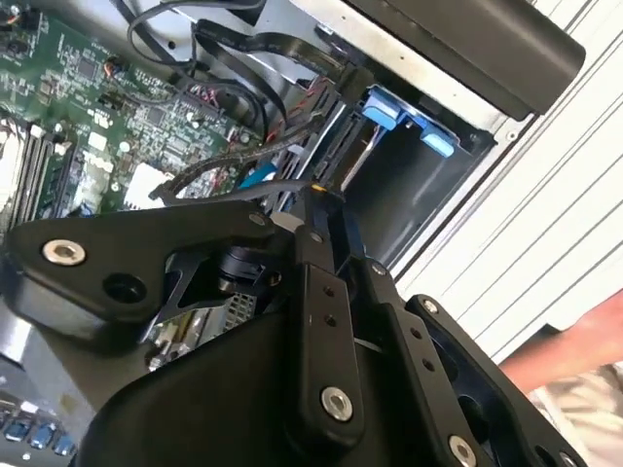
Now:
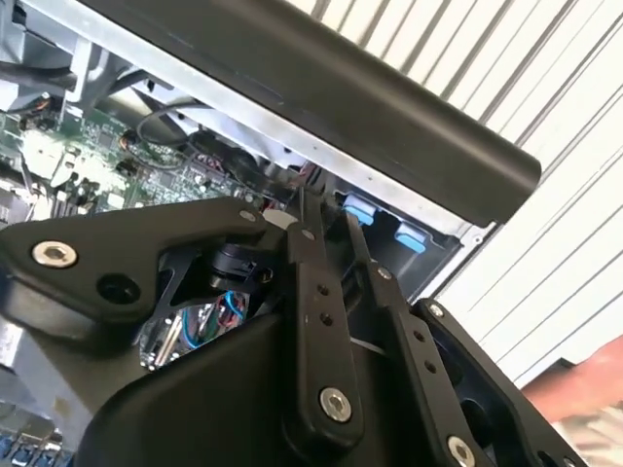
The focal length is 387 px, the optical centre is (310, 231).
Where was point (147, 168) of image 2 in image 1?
[133, 103]
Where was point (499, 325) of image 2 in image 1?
[497, 281]
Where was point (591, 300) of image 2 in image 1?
[588, 253]
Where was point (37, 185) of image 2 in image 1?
[6, 121]
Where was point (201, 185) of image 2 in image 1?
[194, 122]
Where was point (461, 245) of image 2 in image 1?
[494, 143]
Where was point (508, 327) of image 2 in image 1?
[506, 283]
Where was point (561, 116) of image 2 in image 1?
hidden
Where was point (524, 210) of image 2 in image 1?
[528, 156]
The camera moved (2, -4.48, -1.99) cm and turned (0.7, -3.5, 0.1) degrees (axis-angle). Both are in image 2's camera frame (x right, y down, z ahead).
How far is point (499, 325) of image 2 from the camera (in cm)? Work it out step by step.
Same point in image 1: (497, 281)
Lens distortion: small
With the camera's turn undone = (497, 281) rotated by (-0.7, 3.5, -0.1) degrees = (528, 287)
Parallax in y = 287 - 325 = -38 px
Pixels from centre = 287 - 231 = 56 px
Depth = (focal length * move down - pixels from centre * move ahead) / parallax = (387 * (-4.48) - 56 * (-1.99)) / (-38) = (-1733.76 - (-111.44)) / (-38) = -1622.32 / (-38) = 42.7 cm
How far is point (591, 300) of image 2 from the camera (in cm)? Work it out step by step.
Same point in image 1: (588, 253)
Lens distortion: small
With the camera's turn undone = (588, 253) rotated by (-0.7, 3.5, -0.1) degrees = (626, 258)
Parallax in y = 258 - 300 = -42 px
Pixels from centre = 258 - 231 = 27 px
Depth = (focal length * move down - pixels from centre * move ahead) / parallax = (387 * (-4.48) - 27 * (-1.99)) / (-42) = (-1733.76 - (-53.73)) / (-42) = -1680.03 / (-42) = 40.0 cm
